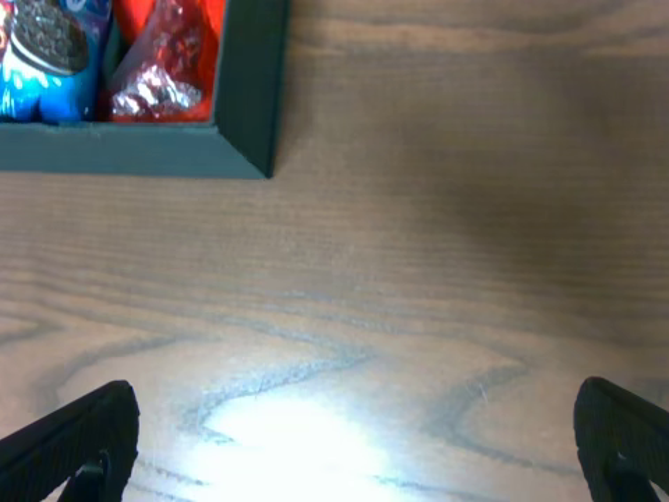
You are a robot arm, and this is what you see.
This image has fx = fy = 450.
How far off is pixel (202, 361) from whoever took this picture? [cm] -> Around 26.4 cm.
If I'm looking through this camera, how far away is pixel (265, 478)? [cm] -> Around 24.9 cm.
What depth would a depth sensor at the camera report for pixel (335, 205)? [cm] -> Around 26.5 cm.
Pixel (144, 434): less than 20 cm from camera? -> No.
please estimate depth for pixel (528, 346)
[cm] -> Around 23.7 cm.
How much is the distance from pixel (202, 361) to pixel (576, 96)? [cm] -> Around 26.3 cm.
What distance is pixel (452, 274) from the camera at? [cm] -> Around 24.9 cm.
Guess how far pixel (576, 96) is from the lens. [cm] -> Around 25.2 cm.
